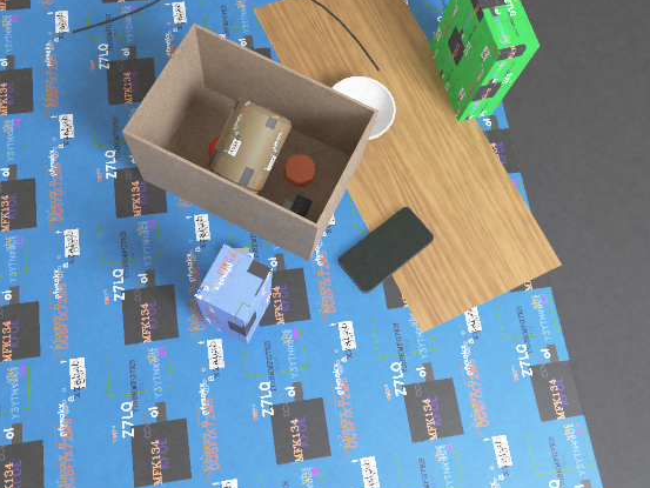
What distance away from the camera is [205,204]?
1.004 meters

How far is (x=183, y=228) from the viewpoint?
1023mm

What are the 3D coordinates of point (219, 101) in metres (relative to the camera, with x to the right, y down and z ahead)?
(-0.180, -0.242, 1.090)

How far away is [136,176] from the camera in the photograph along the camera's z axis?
1.040m

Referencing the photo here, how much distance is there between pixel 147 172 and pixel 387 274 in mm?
407

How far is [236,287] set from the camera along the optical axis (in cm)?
79.5

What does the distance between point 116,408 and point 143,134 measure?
0.402m

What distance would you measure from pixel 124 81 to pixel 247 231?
13.37 inches

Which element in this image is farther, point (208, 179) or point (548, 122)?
point (548, 122)

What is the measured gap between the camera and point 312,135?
108.0 cm

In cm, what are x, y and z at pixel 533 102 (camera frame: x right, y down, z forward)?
(62.4, -42.4, 194.6)

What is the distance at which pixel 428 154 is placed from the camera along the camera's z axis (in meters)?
1.101

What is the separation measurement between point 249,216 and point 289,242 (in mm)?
74

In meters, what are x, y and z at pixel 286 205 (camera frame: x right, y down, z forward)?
(-0.061, -0.061, 1.011)

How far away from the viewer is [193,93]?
3.476ft

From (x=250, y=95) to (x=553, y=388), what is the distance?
66.5 cm

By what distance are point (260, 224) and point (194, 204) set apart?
134 mm

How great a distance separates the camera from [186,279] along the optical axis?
1.000 meters

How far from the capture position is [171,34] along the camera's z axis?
1122 millimetres
